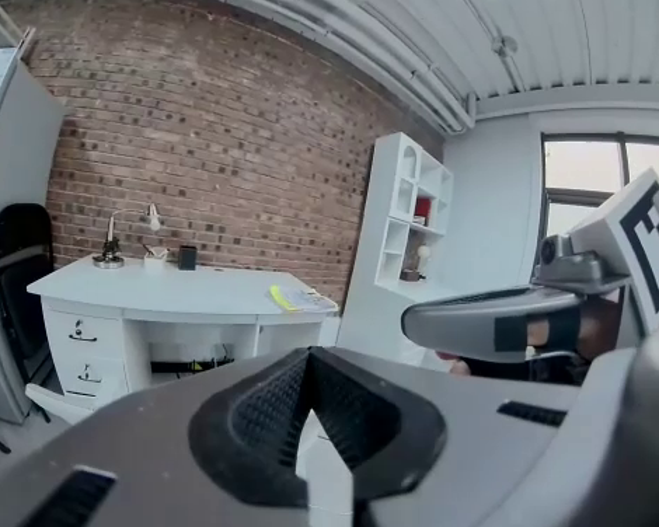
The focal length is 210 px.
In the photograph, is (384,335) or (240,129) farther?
(384,335)

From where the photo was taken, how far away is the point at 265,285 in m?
1.071

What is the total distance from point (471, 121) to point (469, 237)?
50.14 inches

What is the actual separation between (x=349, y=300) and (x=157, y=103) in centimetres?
192.7

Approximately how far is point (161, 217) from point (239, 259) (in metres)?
0.528

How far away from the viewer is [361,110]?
1.510 meters

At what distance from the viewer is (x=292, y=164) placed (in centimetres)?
130.8

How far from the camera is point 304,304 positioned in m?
0.881

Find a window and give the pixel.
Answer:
(581, 178)

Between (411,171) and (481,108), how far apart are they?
150.4cm

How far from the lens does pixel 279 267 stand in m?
1.444

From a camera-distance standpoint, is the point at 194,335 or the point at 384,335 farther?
the point at 384,335

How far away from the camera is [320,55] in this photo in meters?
1.184

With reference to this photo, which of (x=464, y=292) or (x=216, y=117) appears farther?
(x=464, y=292)

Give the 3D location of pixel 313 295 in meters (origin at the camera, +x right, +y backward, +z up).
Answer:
(-0.076, -1.024, -0.154)

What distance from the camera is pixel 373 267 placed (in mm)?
1595

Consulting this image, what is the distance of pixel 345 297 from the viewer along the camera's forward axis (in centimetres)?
187.6

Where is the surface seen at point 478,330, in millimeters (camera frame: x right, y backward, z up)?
(78, -100, -36)
